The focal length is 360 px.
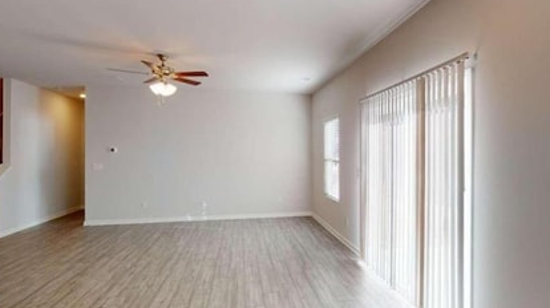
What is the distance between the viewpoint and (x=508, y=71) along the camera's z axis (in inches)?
86.5

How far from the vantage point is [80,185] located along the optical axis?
9.70 m

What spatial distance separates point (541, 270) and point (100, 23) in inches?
175

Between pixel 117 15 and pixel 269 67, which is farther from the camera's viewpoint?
pixel 269 67

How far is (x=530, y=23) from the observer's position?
203 cm

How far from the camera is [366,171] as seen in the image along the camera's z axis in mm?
4628

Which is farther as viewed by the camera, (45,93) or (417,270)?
(45,93)

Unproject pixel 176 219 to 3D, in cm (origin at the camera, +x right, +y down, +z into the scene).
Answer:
(-211, 144, 791)

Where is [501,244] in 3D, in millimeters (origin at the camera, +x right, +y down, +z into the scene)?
(1451, 582, 2188)

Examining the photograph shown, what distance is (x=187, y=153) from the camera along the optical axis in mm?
8005

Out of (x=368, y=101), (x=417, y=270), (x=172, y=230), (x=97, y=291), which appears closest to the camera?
(x=417, y=270)

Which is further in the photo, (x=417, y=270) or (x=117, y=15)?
(x=117, y=15)

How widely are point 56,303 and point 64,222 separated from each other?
494 centimetres

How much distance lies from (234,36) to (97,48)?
190cm

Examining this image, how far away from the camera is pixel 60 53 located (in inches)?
208

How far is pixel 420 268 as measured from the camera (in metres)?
3.06

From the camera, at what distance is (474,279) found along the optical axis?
241 cm

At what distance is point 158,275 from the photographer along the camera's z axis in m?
4.28

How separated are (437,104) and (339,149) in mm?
3164

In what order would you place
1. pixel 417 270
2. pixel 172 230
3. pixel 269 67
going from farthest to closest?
pixel 172 230 > pixel 269 67 > pixel 417 270

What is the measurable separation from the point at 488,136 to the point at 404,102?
122 cm

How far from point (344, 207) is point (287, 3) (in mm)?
3376

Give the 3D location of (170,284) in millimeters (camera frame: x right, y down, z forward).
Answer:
(-1125, 1435, 3959)
